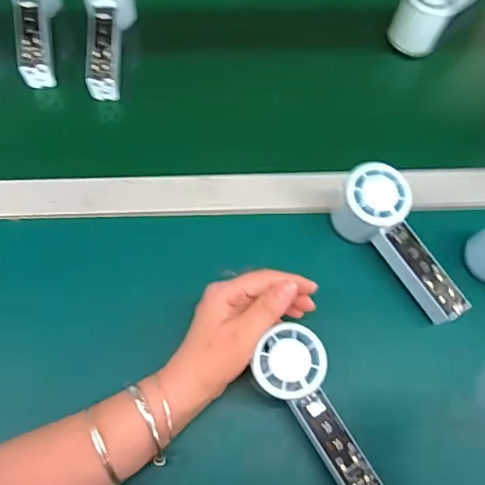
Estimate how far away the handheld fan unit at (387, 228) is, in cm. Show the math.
Opposite edges: (344, 181), (470, 307)
True span ~ 16.4 cm
Span in pixels = sqrt((470 - 344)**2 + (307 - 181)**2) = 178 px
Focal length ~ 480 px
Distance from the camera = focal length * true span / span in pixels = 480 * 16.4 / 178 = 44.2 cm
